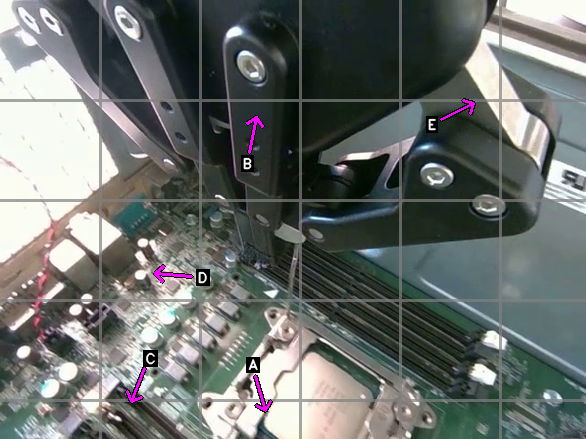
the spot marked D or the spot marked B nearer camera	the spot marked B
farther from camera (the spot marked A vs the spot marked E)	the spot marked A
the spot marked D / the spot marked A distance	10.1 cm
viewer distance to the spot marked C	17.1 cm
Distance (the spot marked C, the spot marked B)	16.0 cm
